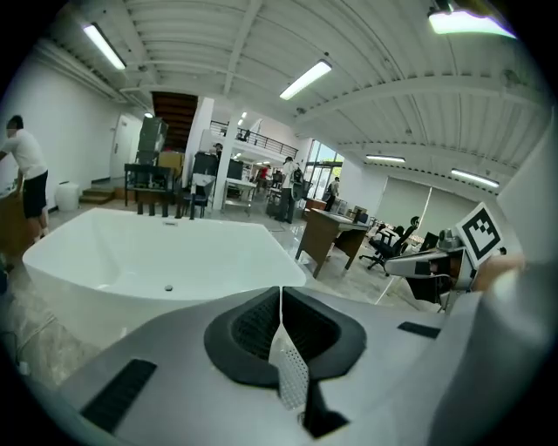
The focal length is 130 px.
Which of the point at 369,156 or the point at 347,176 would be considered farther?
the point at 347,176

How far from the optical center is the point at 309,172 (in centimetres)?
548.7

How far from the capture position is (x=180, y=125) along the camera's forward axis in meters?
2.802

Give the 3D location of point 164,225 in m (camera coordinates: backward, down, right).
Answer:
(-0.705, 0.024, -0.760)

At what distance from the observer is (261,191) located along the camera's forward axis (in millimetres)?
4898

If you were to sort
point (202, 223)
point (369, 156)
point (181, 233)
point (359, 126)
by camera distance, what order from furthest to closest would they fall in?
point (369, 156) > point (359, 126) > point (202, 223) > point (181, 233)

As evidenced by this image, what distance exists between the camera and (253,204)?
418.2 cm

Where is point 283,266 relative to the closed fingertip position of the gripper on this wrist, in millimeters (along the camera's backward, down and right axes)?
(-539, 174, 13)

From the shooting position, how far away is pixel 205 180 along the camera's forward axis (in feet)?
7.671

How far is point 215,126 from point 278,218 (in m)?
4.387

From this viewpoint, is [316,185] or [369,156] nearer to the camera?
[369,156]

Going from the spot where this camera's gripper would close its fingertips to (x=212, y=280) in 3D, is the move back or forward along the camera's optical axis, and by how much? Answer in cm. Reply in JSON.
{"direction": "forward", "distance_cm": 32.6}

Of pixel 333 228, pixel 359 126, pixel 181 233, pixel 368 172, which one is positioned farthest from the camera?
pixel 368 172

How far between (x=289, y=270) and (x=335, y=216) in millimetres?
1148

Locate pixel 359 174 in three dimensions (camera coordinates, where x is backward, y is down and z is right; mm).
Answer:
(-4936, -2005, 3409)

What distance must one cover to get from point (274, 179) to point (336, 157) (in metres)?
2.937

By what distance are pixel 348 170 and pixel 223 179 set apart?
510.6 cm

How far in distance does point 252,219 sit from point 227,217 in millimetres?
583

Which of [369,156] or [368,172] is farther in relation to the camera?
[368,172]

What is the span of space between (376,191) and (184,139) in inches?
275.96

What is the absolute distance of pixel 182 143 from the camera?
123.44 inches

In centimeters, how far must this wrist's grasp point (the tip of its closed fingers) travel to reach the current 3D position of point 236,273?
47.2

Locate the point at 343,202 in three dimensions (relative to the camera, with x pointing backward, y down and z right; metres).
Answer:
(-5.248, -0.812, 2.738)

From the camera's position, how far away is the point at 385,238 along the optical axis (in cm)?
217.7

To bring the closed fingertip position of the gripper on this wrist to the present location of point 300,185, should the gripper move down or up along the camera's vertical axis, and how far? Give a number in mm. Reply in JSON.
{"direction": "up", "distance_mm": 936}

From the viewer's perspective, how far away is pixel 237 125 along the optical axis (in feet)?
8.478

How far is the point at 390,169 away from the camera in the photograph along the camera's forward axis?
3998 millimetres
